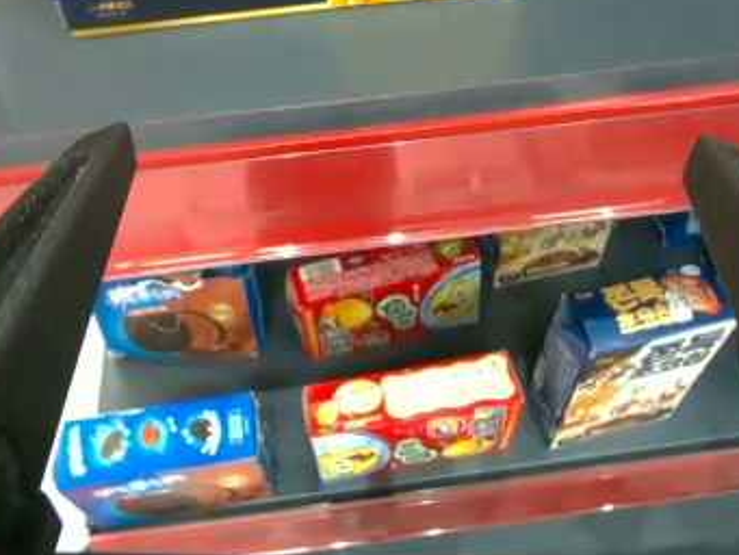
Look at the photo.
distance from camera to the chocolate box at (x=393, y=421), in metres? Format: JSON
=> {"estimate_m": 0.459}
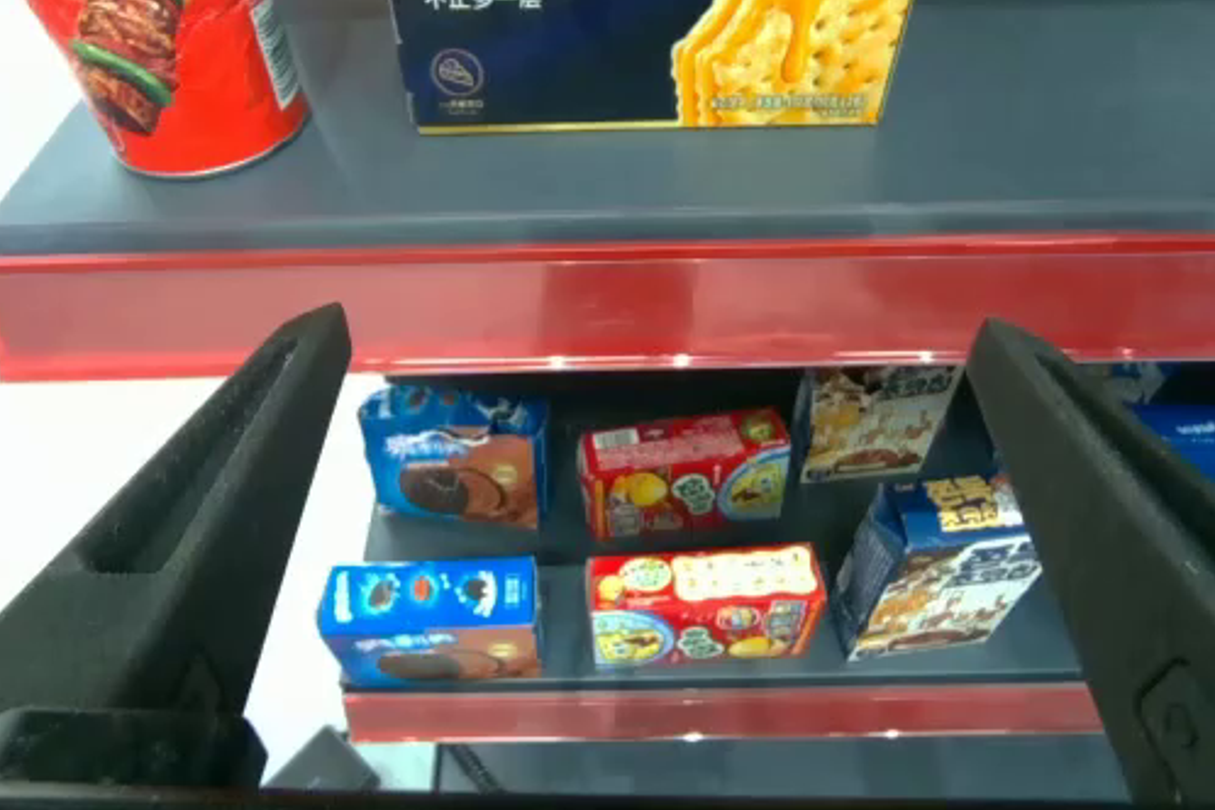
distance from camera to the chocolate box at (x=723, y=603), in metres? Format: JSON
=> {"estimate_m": 0.481}
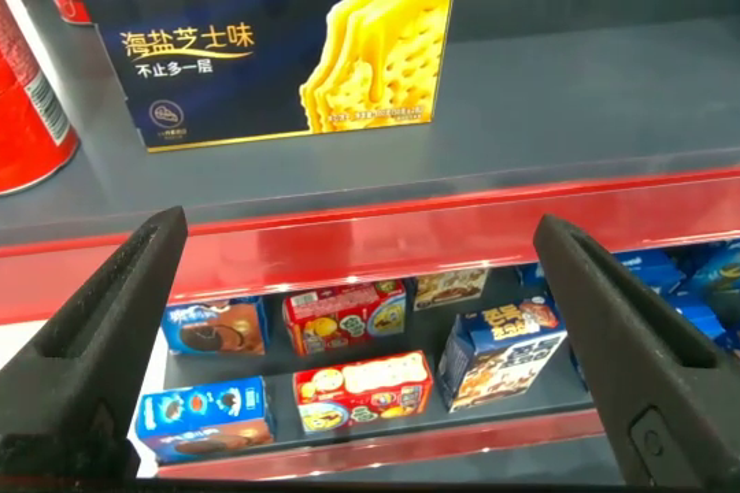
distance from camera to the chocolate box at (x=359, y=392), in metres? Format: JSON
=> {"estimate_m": 0.458}
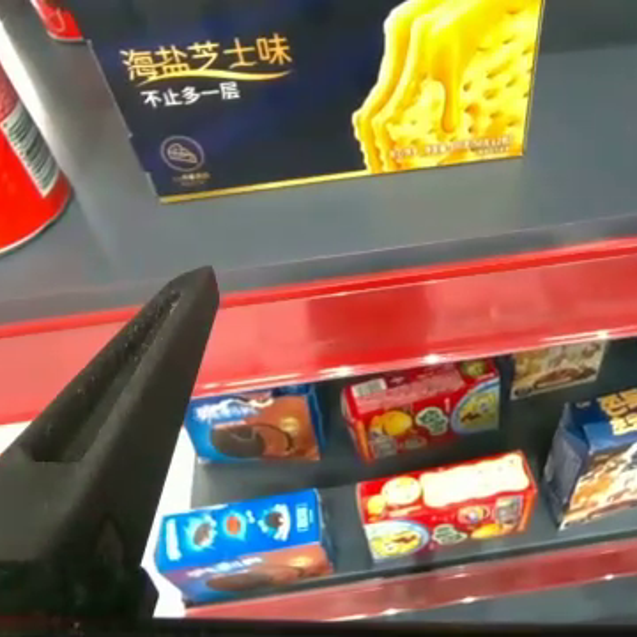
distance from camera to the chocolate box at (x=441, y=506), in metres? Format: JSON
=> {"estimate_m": 0.459}
